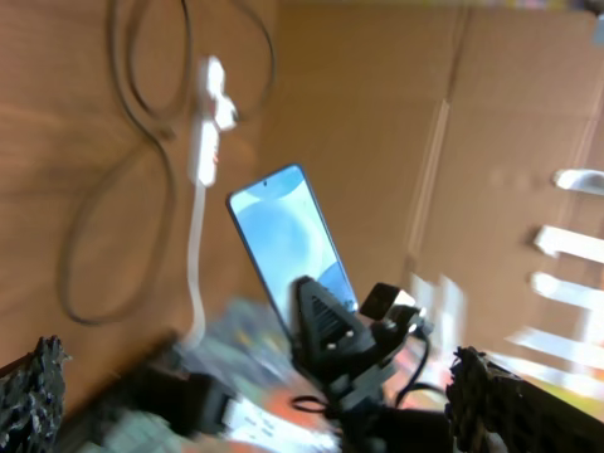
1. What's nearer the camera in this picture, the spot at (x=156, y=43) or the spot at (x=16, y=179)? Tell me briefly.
the spot at (x=16, y=179)
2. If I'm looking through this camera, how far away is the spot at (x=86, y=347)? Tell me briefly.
Approximately 502 mm.
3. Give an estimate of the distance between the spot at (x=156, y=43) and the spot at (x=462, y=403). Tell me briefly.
567 mm or so.
